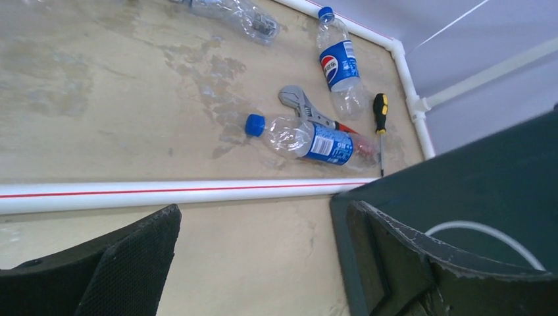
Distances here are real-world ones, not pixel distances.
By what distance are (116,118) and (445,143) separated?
757 mm

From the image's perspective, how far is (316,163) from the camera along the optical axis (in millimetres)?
478

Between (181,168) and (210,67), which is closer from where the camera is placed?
(181,168)

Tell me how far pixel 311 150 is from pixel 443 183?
183 millimetres

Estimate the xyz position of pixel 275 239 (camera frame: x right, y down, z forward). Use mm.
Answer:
(-10, 109, 388)

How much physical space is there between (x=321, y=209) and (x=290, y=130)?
0.137 m

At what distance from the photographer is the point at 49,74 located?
294 mm

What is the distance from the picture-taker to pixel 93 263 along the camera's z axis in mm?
75

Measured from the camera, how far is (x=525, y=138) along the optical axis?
0.245 meters

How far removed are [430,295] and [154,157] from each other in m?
0.321

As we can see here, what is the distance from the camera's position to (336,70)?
0.535 meters

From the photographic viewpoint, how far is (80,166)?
0.937 ft

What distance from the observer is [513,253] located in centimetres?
24.8

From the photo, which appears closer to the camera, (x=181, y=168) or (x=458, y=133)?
(x=181, y=168)

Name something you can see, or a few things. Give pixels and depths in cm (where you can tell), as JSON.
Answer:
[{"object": "yellow-handled screwdriver", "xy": [380, 124], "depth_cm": 60.2}, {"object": "adjustable wrench", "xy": [299, 105], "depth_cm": 48.0}, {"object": "Pepsi bottle", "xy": [339, 62], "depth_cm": 53.3}, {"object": "crushed clear bottle", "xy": [241, 13]}]

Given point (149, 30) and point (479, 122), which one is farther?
point (479, 122)

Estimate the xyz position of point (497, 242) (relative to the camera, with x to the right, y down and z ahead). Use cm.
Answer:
(19.8, 7.7, 25.9)

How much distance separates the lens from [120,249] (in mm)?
88
